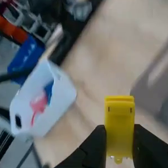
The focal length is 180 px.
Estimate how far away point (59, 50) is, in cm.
58.4
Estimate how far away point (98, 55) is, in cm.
48.0
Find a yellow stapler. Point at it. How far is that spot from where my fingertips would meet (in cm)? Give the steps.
Where the fingertips would meet: pixel (118, 132), depth ~ 10.9 cm
Yellow stapler: pixel (119, 129), depth ~ 9.8 cm
Forward = object depth - fingertip depth = 9.8 - 10.9 = -1.1 cm
Right of the fingertips ~ 0.0 cm
Down from the fingertips ~ -0.3 cm
Total distance = sqrt(forward**2 + right**2 + down**2) = sqrt((-1.1)**2 + 0.0**2 + (-0.3)**2) = 1.1 cm
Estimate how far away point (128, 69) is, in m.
0.395
